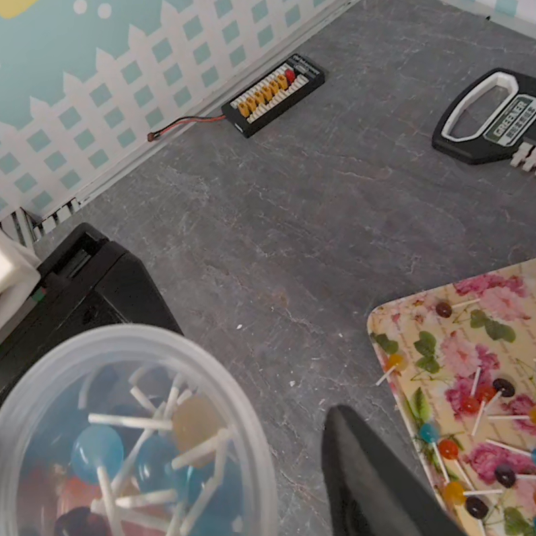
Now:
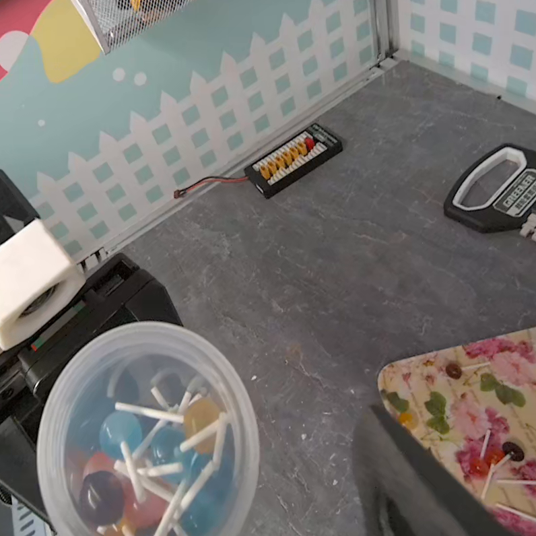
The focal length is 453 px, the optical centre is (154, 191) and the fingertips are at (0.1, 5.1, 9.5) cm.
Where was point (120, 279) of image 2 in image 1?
[86, 255]
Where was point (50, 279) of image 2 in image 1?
out of view
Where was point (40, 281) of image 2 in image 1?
out of view
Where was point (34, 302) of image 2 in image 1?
out of view
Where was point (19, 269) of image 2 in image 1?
out of view
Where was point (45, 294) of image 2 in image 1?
out of view
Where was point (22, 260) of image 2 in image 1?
out of view
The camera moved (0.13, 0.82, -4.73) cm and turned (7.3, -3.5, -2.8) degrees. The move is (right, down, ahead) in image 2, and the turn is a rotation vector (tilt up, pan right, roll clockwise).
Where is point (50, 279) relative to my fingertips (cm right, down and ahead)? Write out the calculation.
Match in image 1: out of view, so can't triangulate
Estimated depth ~ 14.2 cm
Right of the camera ~ -3.2 cm
Down from the camera ~ 2.6 cm
From the fingertips = (right, down, depth) - fingertips = (-3.2, 2.6, 14.2) - (0.1, 5.1, 9.5) = (-3.3, -2.5, 4.7) cm
Would the fingertips close on that exact spot? no
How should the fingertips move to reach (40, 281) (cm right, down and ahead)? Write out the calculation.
Match in image 1: out of view, so can't triangulate
Estimated depth ~ 14.1 cm
Right of the camera ~ -3.5 cm
Down from the camera ~ 2.6 cm
From the fingertips = (right, down, depth) - fingertips = (-3.5, 2.6, 14.1) - (0.1, 5.1, 9.5) = (-3.6, -2.5, 4.6) cm
Would the fingertips close on that exact spot? no
